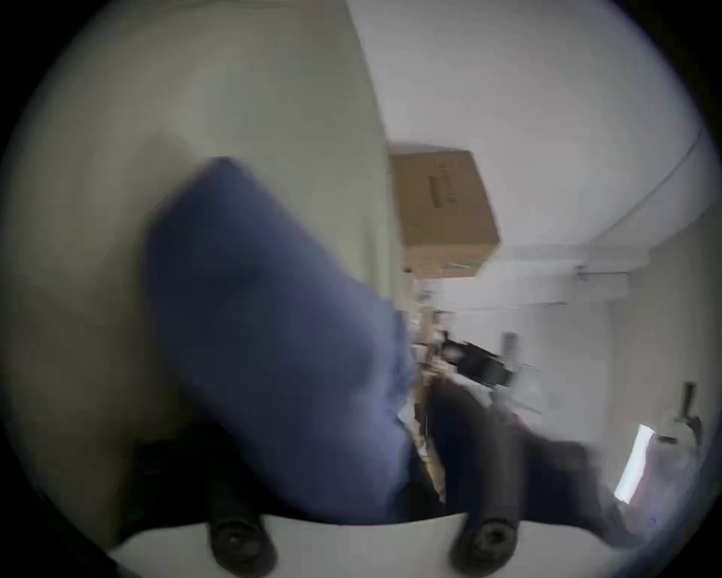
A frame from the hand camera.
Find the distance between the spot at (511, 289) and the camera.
Estimated at 301.7 centimeters.
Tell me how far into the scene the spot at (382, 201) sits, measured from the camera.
It's roughly 43.4 centimeters from the lens.
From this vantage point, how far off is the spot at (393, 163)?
107.1 centimeters, roughly.
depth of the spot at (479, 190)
Close to 92.1 centimeters.
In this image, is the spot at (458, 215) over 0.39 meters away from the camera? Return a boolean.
True
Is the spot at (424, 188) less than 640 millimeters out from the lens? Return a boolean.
False
